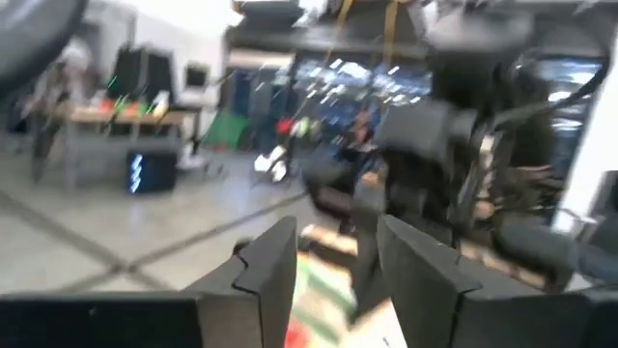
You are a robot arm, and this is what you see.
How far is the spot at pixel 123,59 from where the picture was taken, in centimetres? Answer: Its depth is about 320.6 cm.
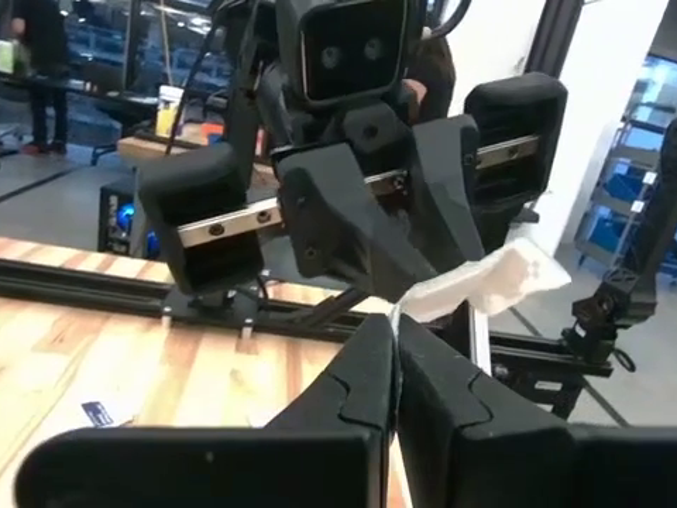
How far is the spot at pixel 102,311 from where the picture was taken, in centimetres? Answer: Its depth is about 60.5 cm.
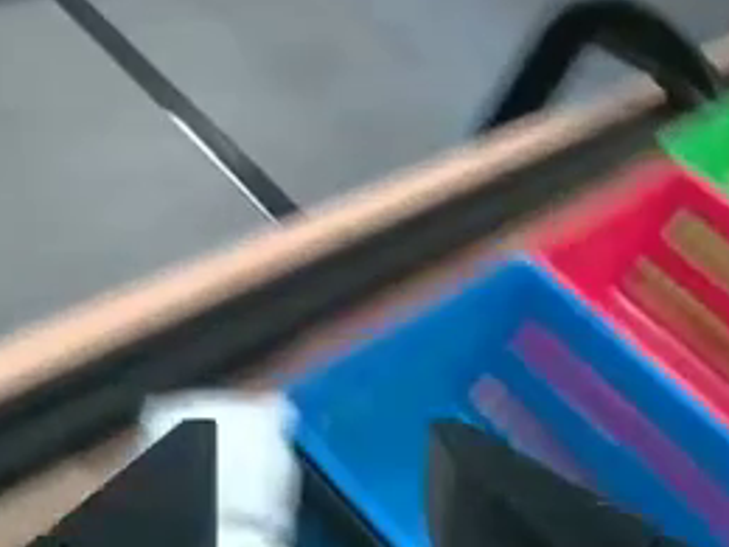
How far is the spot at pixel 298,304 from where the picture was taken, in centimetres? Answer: Its depth is about 29.4 cm.
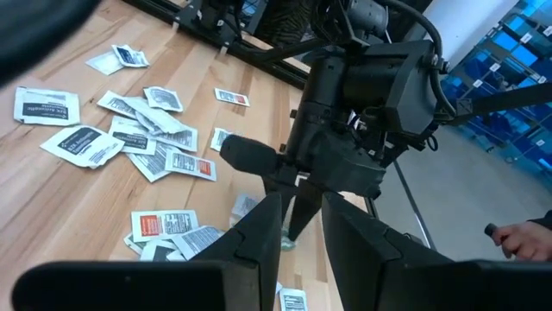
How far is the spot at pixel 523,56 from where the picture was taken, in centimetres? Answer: Its depth is about 350.7 cm.
